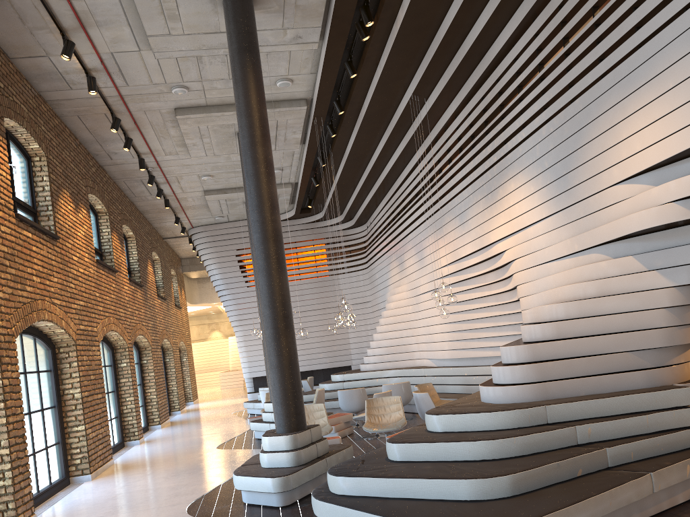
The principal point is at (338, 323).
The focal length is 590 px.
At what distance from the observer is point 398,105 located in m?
10.6

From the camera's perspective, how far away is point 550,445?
4.96m

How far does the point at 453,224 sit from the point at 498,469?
661 centimetres

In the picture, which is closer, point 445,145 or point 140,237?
point 445,145

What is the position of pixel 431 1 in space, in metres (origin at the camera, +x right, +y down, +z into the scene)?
(1.17, -4.02, 7.43)

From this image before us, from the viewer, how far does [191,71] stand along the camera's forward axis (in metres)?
9.18

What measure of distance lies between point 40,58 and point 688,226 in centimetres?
835

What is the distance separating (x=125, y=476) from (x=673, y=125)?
870 centimetres

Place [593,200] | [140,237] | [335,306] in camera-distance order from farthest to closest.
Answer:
[335,306] → [140,237] → [593,200]

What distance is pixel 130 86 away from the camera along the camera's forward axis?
9.43 meters

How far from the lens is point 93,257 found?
11.4 meters

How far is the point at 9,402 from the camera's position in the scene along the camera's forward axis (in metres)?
6.82

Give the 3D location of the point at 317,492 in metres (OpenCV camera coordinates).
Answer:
(-0.18, 1.53, 5.34)

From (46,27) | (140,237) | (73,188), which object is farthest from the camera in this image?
(140,237)

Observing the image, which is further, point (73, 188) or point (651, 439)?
point (73, 188)

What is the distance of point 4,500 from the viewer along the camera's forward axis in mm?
6666

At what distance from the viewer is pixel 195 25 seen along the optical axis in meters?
7.70

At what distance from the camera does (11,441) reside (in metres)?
6.75

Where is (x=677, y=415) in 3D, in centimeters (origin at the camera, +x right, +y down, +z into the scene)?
(296, 81, 518)

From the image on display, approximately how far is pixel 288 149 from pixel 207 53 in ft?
15.0

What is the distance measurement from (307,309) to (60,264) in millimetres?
10890

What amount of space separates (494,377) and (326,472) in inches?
97.1
